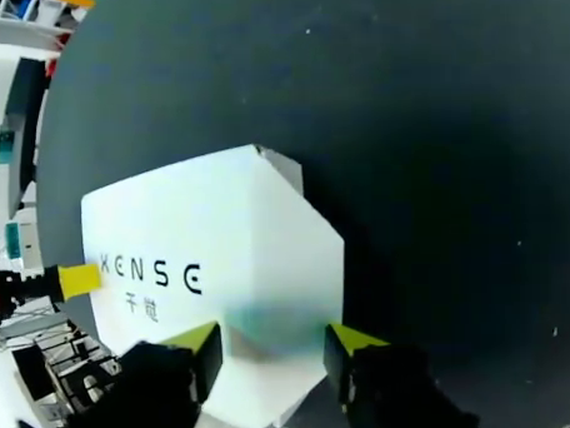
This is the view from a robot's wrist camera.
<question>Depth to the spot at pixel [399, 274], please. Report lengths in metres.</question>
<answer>0.12 metres</answer>
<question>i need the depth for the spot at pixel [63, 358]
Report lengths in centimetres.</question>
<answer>138 centimetres</answer>
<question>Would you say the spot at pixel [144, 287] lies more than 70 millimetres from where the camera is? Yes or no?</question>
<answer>Yes</answer>
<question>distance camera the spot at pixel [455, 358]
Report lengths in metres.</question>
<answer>0.10 metres</answer>
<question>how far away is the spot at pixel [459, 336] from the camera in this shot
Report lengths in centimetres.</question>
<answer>10 centimetres</answer>
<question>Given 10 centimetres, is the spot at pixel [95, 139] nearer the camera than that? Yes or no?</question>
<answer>No</answer>
